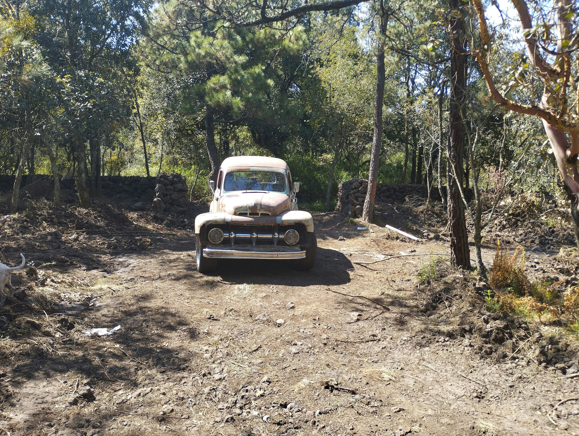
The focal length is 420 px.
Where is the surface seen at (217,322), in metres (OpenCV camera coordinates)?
(-0.84, 1.23, 4.86)

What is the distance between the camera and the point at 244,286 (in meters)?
6.14

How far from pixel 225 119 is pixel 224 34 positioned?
6128 mm

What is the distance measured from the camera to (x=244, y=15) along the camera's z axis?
24.1ft

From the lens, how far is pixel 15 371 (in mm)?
3443

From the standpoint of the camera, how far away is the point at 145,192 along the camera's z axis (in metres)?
14.2

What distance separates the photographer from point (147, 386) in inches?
134

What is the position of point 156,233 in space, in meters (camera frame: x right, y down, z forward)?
(-3.28, 0.37, 10.28)

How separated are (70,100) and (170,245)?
4.29 meters

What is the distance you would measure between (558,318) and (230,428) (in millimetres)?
3442

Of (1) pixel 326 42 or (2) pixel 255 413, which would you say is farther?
(1) pixel 326 42

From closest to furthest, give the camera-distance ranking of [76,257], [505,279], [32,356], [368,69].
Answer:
[32,356]
[505,279]
[76,257]
[368,69]

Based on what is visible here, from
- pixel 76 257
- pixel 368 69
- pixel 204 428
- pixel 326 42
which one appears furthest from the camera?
pixel 368 69

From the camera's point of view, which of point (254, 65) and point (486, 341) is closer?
point (486, 341)

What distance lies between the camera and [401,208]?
45.5 ft

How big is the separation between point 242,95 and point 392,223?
6060mm

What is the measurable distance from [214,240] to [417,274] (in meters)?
3.15

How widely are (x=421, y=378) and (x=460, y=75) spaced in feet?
13.3

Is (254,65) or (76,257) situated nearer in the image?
(76,257)

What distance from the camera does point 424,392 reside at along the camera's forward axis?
343 centimetres

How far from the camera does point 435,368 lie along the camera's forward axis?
12.6 feet

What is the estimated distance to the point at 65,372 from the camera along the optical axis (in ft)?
11.5

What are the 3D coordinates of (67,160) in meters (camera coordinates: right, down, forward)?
(-8.81, -2.29, 16.53)
